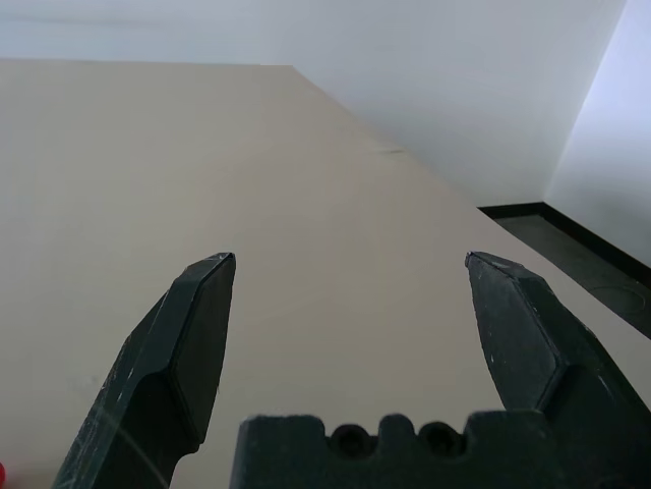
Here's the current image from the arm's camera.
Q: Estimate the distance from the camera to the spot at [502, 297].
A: Around 10.0 centimeters.
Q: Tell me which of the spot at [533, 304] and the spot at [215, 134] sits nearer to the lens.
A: The spot at [533, 304].
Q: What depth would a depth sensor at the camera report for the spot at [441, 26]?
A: Around 109.8 centimeters.
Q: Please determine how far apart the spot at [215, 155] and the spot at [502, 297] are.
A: Around 41.0 centimeters.
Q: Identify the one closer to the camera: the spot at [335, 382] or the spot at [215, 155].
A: The spot at [335, 382].
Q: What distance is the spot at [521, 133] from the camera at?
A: Around 143.4 centimeters.
